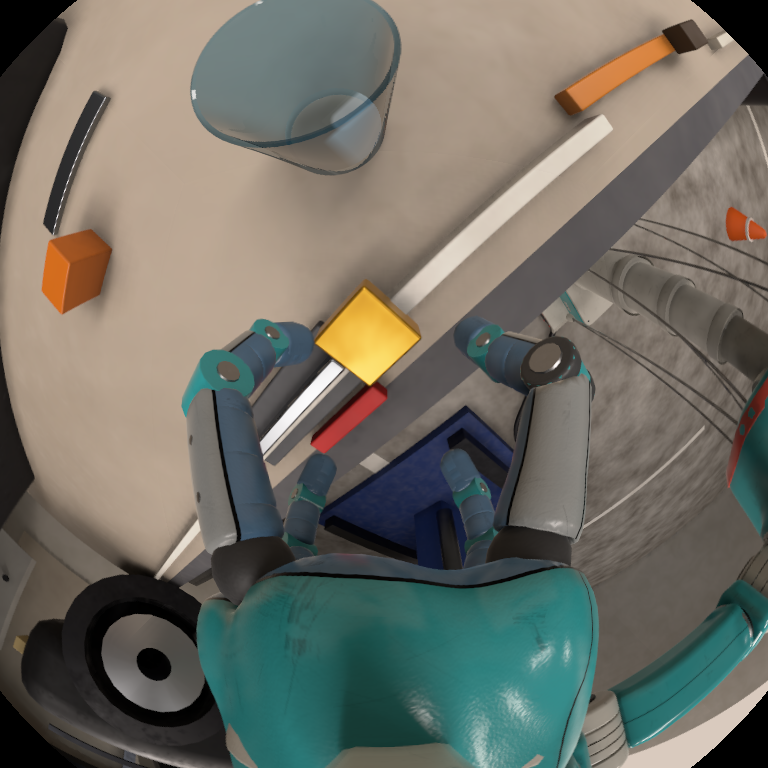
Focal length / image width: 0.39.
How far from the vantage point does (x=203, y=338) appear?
20.0cm

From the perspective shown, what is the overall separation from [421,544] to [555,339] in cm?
180.9

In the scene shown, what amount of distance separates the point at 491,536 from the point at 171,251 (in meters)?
0.260

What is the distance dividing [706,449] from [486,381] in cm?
321.4

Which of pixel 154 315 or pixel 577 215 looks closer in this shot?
pixel 577 215

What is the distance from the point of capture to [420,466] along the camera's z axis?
154.5cm

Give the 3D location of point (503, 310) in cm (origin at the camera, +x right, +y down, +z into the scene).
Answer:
(8.4, -5.1, 19.2)

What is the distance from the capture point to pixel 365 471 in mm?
1650

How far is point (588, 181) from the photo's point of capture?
0.449 ft

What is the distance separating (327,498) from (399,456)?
24.03 inches

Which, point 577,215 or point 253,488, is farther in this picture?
point 577,215

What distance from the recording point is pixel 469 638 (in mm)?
24

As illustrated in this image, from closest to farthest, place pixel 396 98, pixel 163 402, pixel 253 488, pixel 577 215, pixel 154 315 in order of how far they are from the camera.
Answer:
pixel 253 488 → pixel 396 98 → pixel 577 215 → pixel 154 315 → pixel 163 402

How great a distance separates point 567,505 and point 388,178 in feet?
0.593

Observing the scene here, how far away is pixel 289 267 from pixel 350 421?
0.121 m

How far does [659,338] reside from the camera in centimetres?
118.4

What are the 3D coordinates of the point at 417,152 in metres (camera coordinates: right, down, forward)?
(0.020, -0.138, 0.138)

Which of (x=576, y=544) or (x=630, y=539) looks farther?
(x=630, y=539)

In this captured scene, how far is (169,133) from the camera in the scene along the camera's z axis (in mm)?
114

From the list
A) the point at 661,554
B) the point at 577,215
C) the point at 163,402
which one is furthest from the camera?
the point at 661,554

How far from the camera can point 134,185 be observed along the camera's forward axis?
130 millimetres

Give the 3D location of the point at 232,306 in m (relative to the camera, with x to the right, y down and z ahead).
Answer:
(-0.108, -0.055, 0.188)

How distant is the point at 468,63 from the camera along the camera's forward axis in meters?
0.100
